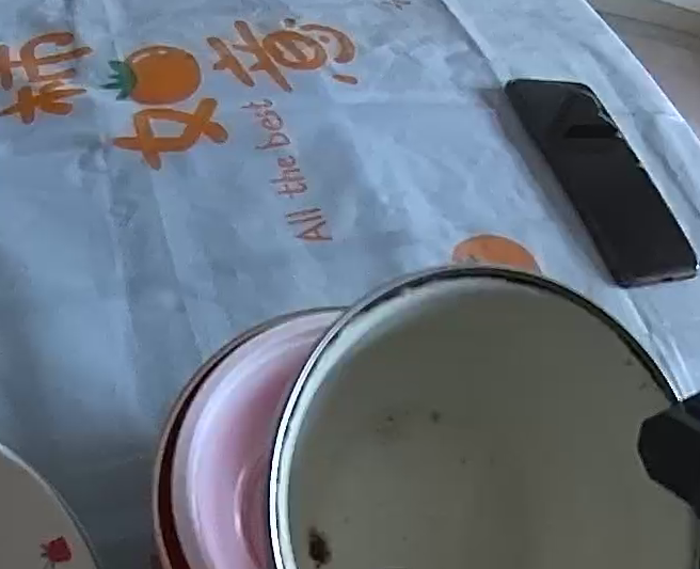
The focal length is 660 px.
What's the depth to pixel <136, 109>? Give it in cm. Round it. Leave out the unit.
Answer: 34
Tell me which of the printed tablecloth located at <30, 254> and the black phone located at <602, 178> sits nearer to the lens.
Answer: printed tablecloth
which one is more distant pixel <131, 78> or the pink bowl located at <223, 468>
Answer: pixel <131, 78>
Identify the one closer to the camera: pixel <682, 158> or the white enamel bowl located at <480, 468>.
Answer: white enamel bowl located at <480, 468>
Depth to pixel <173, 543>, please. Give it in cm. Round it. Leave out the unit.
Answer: 17
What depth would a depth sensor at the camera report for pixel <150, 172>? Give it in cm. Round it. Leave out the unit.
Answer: 32
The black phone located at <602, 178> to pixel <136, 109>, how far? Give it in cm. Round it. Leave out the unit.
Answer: 28
